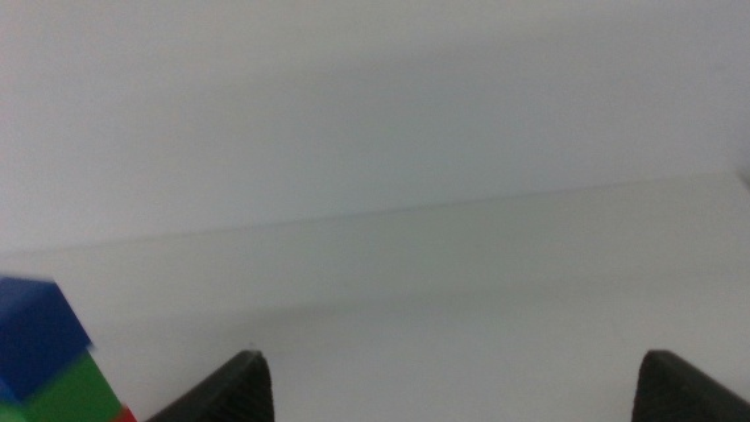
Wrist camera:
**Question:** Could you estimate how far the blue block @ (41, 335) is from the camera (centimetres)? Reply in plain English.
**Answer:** It's roughly 33.0 cm from the lens.

